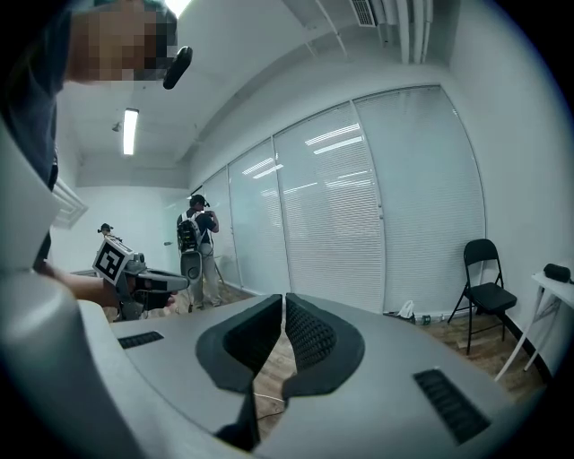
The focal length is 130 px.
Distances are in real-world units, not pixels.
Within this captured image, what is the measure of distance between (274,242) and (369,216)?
1195 millimetres

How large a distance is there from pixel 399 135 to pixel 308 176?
1.033 metres

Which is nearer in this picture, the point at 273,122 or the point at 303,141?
the point at 303,141

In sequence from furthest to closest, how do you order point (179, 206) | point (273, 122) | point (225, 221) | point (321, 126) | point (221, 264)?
point (179, 206)
point (221, 264)
point (225, 221)
point (273, 122)
point (321, 126)

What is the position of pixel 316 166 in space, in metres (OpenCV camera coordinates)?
(0.338, -0.680, 1.421)

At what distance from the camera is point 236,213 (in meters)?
2.258

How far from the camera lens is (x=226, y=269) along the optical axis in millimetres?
2620

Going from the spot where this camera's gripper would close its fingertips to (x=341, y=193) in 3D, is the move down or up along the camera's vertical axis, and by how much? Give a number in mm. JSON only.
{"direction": "up", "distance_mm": 398}

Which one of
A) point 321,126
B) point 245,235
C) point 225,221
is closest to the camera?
point 321,126

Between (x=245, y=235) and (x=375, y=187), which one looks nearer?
(x=375, y=187)

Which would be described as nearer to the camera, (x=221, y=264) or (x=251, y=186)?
(x=251, y=186)

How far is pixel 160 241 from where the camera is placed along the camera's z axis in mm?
2684

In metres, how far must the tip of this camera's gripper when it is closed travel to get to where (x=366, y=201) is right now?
1.355

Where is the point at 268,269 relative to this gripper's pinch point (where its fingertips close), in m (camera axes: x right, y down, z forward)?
(-0.249, 0.577, 1.841)

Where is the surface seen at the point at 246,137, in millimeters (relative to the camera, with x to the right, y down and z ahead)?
(-660, -1489, 1968)

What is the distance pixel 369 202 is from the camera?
3.811 ft

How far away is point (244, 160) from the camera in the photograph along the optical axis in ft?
6.726

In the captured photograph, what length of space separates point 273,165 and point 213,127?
7.256 ft

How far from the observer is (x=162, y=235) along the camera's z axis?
8.967 ft

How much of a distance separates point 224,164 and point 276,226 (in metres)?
1.667

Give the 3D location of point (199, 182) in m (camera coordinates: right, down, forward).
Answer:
(-2.177, -1.126, 2.993)

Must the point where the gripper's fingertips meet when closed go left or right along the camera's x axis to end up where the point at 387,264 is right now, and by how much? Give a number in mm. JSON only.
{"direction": "right", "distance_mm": 988}

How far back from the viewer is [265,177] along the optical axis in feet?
5.999

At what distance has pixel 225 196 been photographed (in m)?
2.408

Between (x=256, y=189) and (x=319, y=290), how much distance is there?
5.369 feet

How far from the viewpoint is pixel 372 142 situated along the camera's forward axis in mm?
1068

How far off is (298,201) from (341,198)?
1.648 feet
